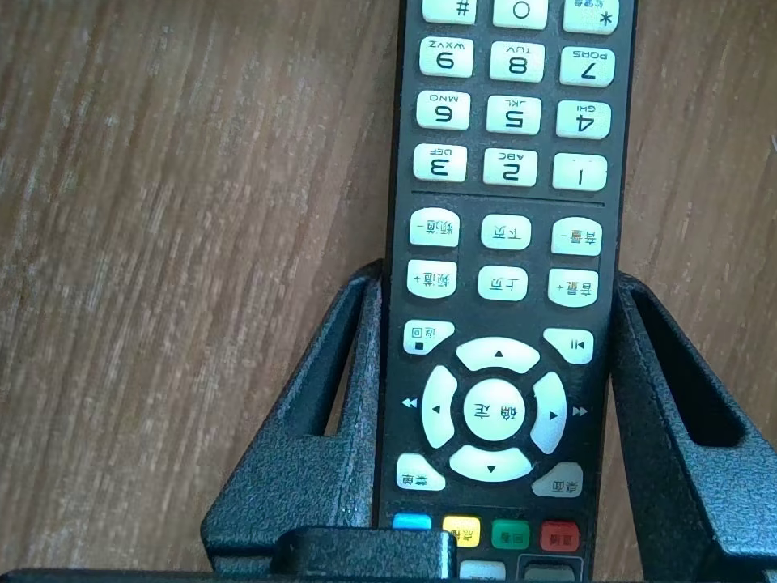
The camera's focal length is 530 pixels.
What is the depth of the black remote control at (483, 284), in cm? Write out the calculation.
Physical span ≈ 4.0 cm
Endpoints: (386, 278), (611, 293)
Apparent span = √((611 - 386)² + (293 - 278)²) = 225 px
Distance from the camera = focal length · physical span / apparent span = 530 · 4.0 / 225 = 9.4 cm
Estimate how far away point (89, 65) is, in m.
0.120
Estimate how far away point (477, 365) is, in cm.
9.3
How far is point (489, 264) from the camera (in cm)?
9.2
